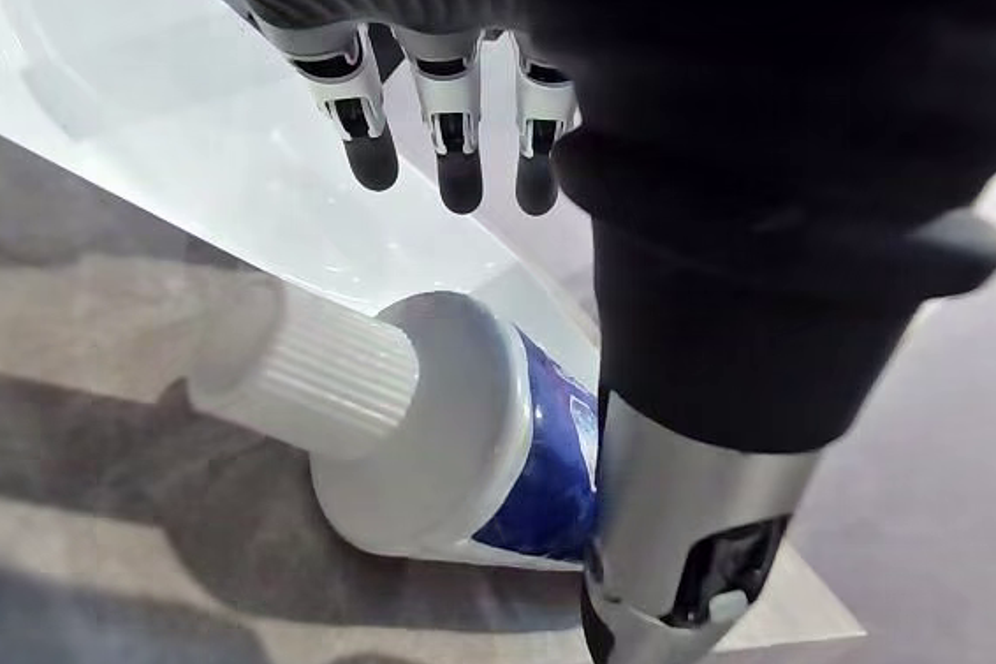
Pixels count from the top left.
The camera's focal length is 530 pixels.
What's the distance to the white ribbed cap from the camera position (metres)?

0.061

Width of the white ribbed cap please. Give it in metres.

0.017

